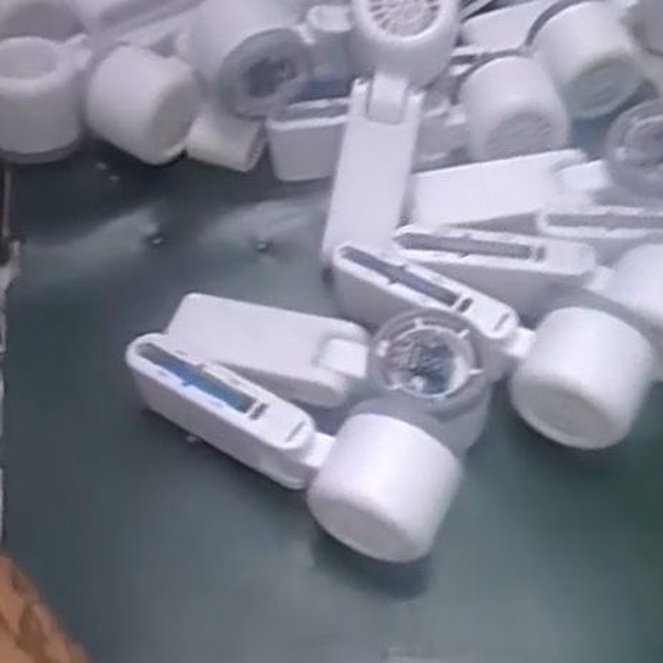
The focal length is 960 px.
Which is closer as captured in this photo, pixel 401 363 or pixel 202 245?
pixel 401 363

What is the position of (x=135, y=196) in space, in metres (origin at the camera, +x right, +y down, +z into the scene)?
(-0.115, -0.079, 0.573)

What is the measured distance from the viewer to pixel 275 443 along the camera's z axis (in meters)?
0.431

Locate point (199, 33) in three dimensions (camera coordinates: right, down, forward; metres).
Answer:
(-0.077, -0.173, 0.569)

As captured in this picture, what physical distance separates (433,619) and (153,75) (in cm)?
34.0

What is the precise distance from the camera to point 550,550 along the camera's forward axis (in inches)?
17.40

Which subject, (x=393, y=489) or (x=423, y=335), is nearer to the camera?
(x=393, y=489)

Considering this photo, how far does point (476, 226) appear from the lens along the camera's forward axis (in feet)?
1.672

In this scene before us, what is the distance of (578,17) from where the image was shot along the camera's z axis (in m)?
0.574

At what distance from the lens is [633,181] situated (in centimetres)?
50.6

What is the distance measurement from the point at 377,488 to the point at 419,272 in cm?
12.7

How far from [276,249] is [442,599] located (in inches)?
8.61

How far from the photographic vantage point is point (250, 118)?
56.0cm

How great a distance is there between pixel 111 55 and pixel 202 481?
0.844ft

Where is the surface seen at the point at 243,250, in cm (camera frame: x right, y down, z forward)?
(-4.9, -4.5, 54.8)

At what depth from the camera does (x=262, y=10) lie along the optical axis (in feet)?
1.866

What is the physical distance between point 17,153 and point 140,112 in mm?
75

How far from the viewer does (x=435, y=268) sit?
19.22 inches

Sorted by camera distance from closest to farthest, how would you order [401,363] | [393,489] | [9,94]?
[393,489] → [401,363] → [9,94]

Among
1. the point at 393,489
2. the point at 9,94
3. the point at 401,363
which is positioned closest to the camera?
the point at 393,489

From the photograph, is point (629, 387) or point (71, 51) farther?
point (71, 51)

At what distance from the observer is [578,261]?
48.8cm

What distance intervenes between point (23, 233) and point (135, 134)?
86mm
